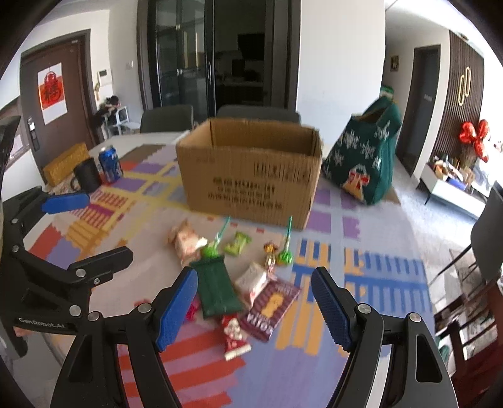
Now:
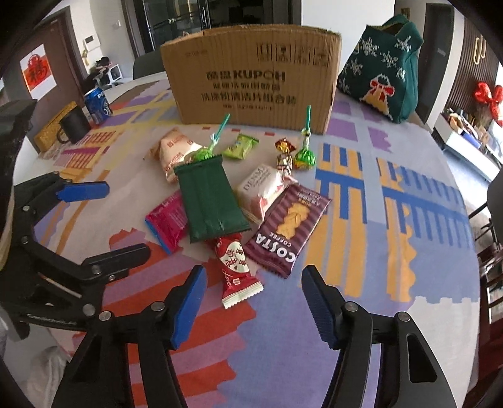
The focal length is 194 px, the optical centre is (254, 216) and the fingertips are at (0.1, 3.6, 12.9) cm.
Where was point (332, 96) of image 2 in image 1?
[310, 204]
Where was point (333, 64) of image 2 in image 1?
[312, 182]
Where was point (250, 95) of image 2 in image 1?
[246, 200]
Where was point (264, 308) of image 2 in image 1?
[251, 360]
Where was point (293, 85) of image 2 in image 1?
[281, 196]
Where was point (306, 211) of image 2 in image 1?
[281, 299]
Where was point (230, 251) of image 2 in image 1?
[230, 325]
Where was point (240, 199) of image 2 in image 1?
[237, 291]
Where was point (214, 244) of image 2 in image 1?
[219, 320]
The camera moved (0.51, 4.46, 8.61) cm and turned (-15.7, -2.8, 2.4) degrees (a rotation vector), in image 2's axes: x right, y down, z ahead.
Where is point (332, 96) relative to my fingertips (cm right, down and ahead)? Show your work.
Same point in image 1: (310, 204)
Lens distortion: too large to triangulate
Depth by eye ≈ 18.8 cm
Right of the camera ≈ 9.5 cm
Down from the camera ≈ -14.5 cm
From the fingertips = (right, down, depth) - fingertips = (9.5, -14.5, 18.8) - (0.1, 3.6, 12.9) = (9.4, -18.1, 5.9) cm
Between the fingers? no
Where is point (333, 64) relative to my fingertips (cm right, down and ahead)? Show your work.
Same point in image 1: (312, 182)
Lens distortion: too large to triangulate
Depth by eye ≈ 15.1 cm
Right of the camera ≈ 8.7 cm
Down from the camera ≈ -16.7 cm
From the fingertips = (right, down, depth) - fingertips = (8.7, -16.7, 15.1) - (0.1, 3.6, 12.9) = (8.6, -20.3, 2.2) cm
Between the fingers? no
